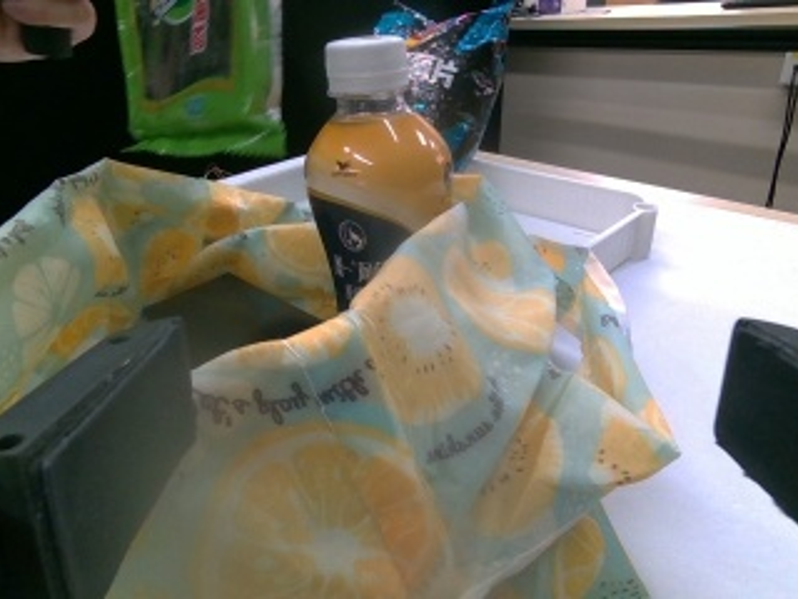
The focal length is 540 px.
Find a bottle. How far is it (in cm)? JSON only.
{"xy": [380, 155], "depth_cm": 20.0}
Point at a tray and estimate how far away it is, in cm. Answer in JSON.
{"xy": [574, 215], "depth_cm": 43.4}
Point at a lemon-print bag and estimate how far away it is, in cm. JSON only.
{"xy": [425, 433], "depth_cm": 12.8}
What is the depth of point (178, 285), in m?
0.29
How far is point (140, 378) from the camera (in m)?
0.07
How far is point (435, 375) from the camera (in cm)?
13.1
